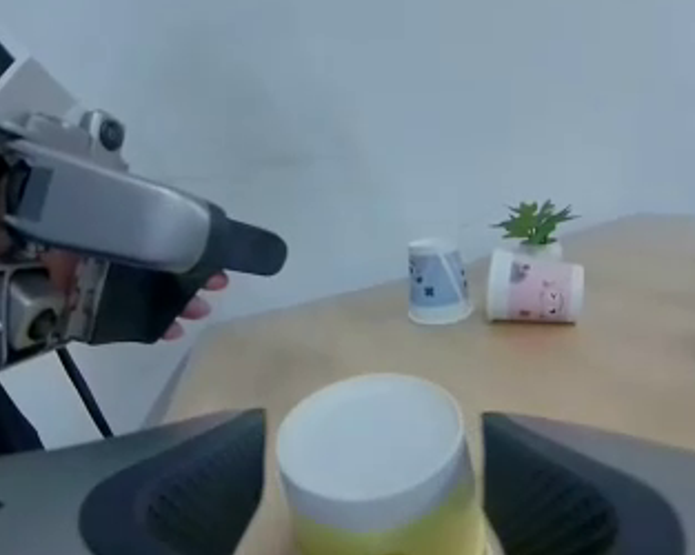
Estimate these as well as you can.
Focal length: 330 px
Question: Determine the distance from point x=409, y=63 to point x=103, y=56.
A: 1.053 meters
B: 0.522 meters
Answer: B: 0.522 meters

Question: Depth estimate for point x=409, y=63, please.
A: 0.523 meters
B: 0.262 meters
C: 2.086 meters
D: 1.045 meters
Answer: A: 0.523 meters

Question: How far from the camera would you say point x=449, y=27 is?
A: 1.222 meters
B: 0.347 meters
C: 0.803 meters
D: 0.528 meters
Answer: D: 0.528 meters

Question: What is the depth value of point x=103, y=56?
A: 0.783 meters
B: 1.521 meters
C: 0.403 meters
Answer: C: 0.403 meters

Question: Let me know the depth of point x=587, y=498.
A: 0.047 meters
B: 0.078 meters
C: 0.028 meters
D: 0.017 meters
Answer: A: 0.047 meters

